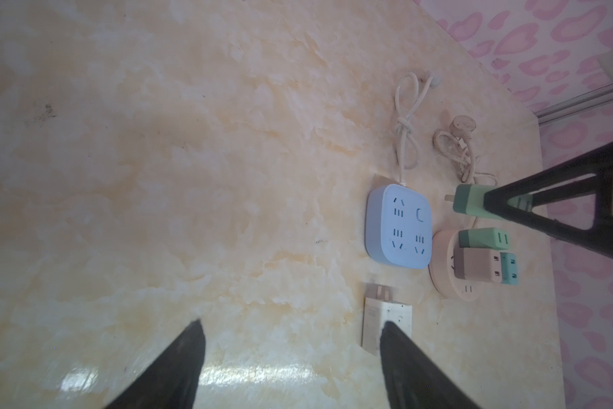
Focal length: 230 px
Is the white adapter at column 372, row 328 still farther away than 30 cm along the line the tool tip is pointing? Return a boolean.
False

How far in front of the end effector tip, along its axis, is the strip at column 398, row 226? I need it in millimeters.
187 mm from the fingertips.

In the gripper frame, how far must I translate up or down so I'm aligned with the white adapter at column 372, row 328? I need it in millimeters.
Move the gripper 154 mm down.

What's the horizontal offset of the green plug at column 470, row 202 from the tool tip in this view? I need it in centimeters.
Probably 16.9 cm to the right.

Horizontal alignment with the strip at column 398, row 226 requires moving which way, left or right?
My answer: right.

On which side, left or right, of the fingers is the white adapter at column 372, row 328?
Should be right.

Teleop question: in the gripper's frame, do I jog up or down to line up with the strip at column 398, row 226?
The gripper should go down.

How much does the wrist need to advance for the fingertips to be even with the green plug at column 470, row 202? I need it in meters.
The green plug at column 470, row 202: 0.125 m.

